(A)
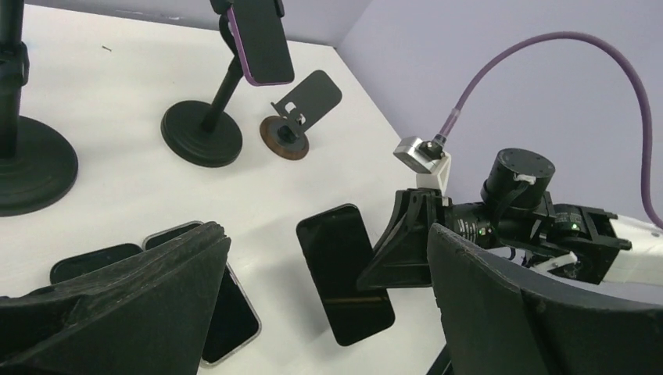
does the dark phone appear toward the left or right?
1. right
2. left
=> 2.
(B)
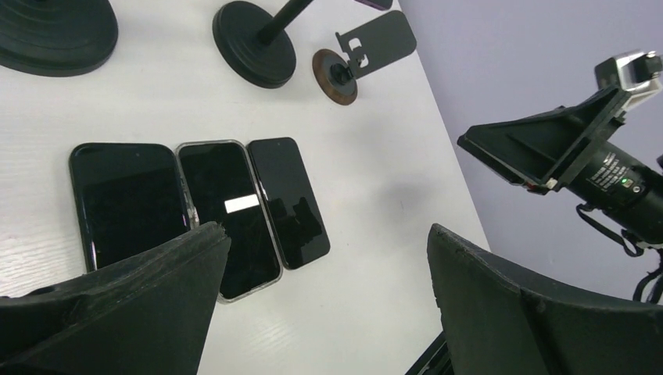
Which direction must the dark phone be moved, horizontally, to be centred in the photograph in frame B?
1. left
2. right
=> 2.
